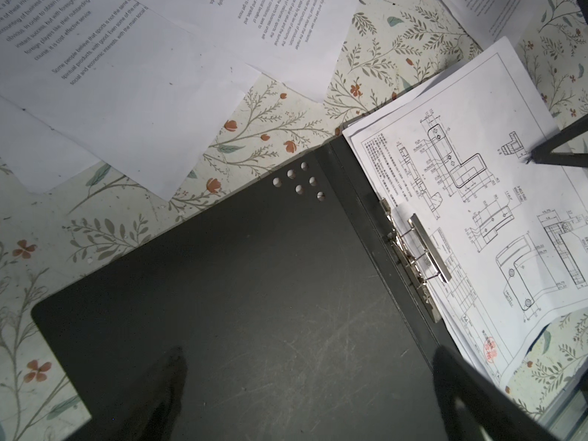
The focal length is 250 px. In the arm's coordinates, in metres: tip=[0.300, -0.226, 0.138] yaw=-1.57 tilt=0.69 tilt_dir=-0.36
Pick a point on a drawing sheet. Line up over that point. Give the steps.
Drawing sheet: pixel (514, 219)
Going straight down, the gripper lands at: (265, 309)
Error right in the picture ≈ 0.300 m
Error up in the picture ≈ 0.083 m
Picture right, in the arm's axes = (cos(yaw), sin(yaw)) = (cos(-1.57), sin(-1.57)) = (0.001, -1.000)
Picture up, in the arm's axes = (-sin(yaw), cos(yaw)) = (1.000, 0.001)
Move = error right · picture right + error up · picture up = 0.300 · (0.001, -1.000) + 0.083 · (1.000, 0.001) = (0.083, -0.300) m
Target = tip + move = (0.300, -0.226) + (0.083, -0.300) = (0.383, -0.526) m
Length of the move = √(0.083² + (-0.300)²) = 0.311 m
Lined up before the move (within 0.02 m)? 0.311 ≥ 0.02, so no
